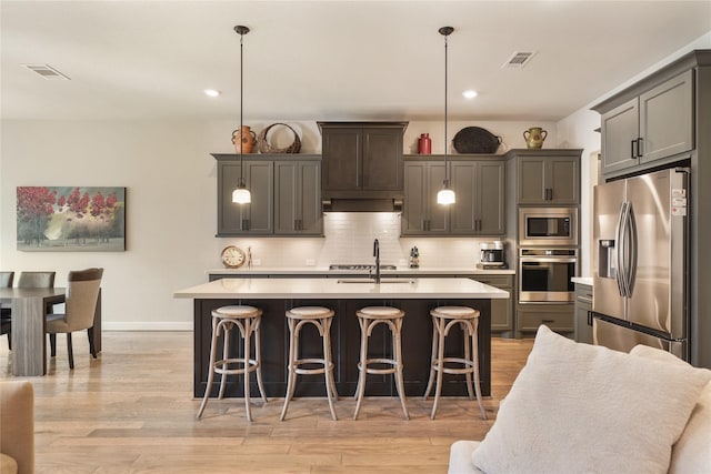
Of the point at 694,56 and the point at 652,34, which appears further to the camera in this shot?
the point at 652,34

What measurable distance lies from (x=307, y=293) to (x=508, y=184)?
3.65 m

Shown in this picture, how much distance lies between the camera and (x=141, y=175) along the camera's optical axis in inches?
241

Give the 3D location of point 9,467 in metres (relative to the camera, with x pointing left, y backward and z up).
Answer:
(1.22, -1.59, -0.81)

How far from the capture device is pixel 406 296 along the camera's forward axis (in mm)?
3164

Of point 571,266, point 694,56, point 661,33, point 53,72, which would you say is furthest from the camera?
point 571,266

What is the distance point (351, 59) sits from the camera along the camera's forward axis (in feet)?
13.0

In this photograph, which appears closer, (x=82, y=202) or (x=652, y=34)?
(x=652, y=34)

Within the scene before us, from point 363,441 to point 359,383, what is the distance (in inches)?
18.2

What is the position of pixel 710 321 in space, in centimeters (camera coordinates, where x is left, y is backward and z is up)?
(-228, -289, -54)

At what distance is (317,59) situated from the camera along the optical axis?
3965mm

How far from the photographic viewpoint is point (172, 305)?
6.14 meters

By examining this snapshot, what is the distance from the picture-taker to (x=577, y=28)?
334 centimetres

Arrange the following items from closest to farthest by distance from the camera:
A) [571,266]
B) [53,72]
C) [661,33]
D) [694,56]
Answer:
[694,56] → [661,33] → [53,72] → [571,266]

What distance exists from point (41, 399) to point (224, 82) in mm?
3213

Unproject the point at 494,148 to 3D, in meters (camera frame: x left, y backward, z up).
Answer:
(-1.86, -6.02, 1.19)

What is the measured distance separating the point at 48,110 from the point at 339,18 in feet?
14.4

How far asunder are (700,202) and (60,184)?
276 inches

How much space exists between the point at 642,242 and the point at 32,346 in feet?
16.7

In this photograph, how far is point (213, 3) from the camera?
9.94 feet

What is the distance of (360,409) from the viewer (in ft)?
10.6

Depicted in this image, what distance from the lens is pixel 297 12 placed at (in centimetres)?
313

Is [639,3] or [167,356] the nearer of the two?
[639,3]
